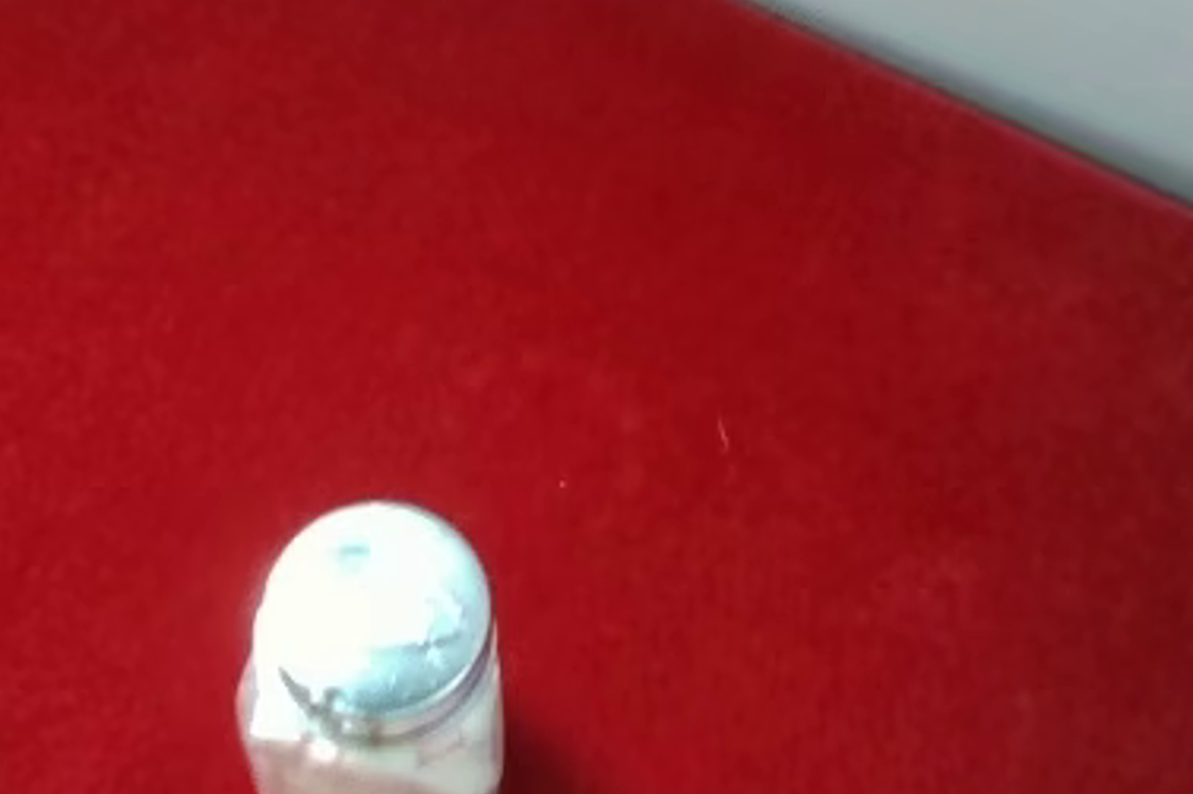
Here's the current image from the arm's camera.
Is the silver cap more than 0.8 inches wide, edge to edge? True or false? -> true
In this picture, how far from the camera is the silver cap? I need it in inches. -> 9.9
